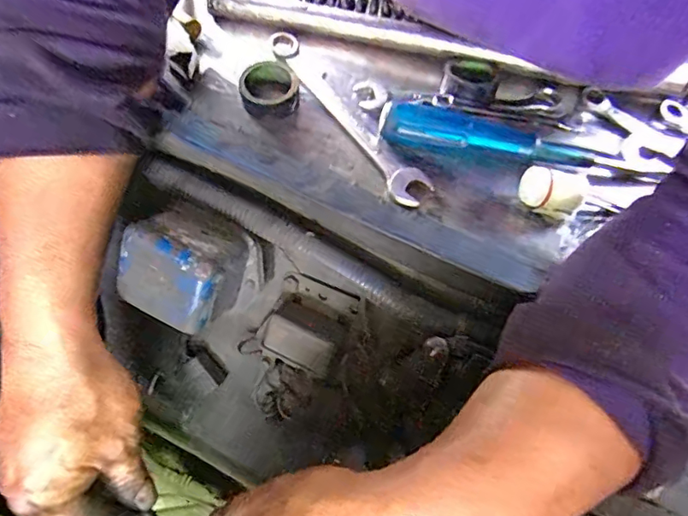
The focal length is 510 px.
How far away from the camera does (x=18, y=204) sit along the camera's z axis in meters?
0.273

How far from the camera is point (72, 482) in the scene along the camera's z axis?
0.279 m

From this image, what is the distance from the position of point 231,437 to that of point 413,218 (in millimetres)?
224

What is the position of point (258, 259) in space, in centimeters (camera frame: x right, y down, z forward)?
(-5.5, 0.1, 33.3)

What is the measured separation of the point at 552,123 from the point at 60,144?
31.7 centimetres

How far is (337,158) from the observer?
343 mm

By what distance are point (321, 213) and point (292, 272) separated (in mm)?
51

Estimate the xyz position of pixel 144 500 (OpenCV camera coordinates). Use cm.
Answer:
(-12.6, 15.4, 32.6)

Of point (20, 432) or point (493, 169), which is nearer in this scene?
point (20, 432)

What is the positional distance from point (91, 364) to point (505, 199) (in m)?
0.271

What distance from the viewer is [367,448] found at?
34.1 centimetres

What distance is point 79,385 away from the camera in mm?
279

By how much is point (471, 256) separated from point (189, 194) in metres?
0.183

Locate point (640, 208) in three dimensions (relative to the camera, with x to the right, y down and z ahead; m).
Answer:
(0.159, -0.027, 0.275)

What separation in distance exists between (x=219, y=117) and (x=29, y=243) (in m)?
0.147

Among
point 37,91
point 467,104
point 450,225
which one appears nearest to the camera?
point 37,91

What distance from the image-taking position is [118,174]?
298mm

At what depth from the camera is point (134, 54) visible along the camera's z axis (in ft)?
0.954

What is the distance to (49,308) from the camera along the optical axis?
0.272m

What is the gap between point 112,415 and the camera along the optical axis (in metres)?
0.289

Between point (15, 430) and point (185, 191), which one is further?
point (185, 191)

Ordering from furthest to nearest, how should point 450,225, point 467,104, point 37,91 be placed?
point 467,104, point 450,225, point 37,91
